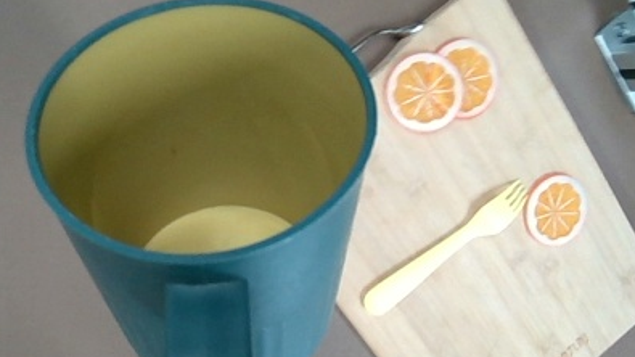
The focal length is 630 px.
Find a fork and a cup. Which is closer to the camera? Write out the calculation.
Fork: pixel (497, 214), depth ~ 48.3 cm
Cup: pixel (200, 134), depth ~ 18.4 cm
Depths: 18.4 < 48.3
Closer: cup
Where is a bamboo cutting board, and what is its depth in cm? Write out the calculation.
Location: (518, 312)
Edge pixels: (349, 319), (582, 142)
Size in the image = sqrt((582 - 349)**2 + (319 - 142)**2) = 293 px
Real size ~ 23.7 cm
Distance = focal length * real size / size in the image = 630 * 23.7 / 293 = 51.0 cm
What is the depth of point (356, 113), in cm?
14.4
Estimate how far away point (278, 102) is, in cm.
17.1
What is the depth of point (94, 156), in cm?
16.4
